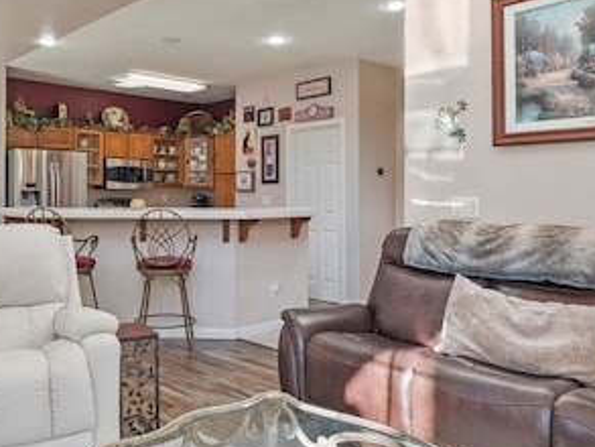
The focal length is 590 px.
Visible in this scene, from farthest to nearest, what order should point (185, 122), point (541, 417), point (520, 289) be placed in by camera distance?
1. point (185, 122)
2. point (520, 289)
3. point (541, 417)

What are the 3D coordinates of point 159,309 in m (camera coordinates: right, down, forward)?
(-1.19, 0.73, 4.99)

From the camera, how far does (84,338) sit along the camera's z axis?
2565 mm

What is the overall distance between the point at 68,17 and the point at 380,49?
10.3 ft

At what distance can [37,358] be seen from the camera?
243cm

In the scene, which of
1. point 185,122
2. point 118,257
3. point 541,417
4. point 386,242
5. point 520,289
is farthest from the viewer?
point 185,122

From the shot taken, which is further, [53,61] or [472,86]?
[53,61]

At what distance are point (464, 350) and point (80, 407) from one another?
1.68 meters

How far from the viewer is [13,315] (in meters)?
2.79

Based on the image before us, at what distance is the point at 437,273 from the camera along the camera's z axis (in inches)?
124

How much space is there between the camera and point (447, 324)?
286cm

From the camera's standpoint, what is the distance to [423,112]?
3.90 metres

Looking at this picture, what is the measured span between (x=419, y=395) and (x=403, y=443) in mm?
695

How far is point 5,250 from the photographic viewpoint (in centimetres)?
281

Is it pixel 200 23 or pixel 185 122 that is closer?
pixel 200 23

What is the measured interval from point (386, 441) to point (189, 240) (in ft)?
10.9

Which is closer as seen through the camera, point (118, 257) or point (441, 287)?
point (441, 287)

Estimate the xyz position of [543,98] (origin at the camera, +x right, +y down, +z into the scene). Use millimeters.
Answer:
(1322, -691, 3377)

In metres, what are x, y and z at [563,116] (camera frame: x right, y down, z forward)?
(1.40, -0.58, 3.31)

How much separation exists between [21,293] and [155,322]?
2.19m

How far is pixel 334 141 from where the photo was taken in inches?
264

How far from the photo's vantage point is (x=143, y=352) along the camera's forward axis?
2.86 meters

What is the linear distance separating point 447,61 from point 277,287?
2.51 metres
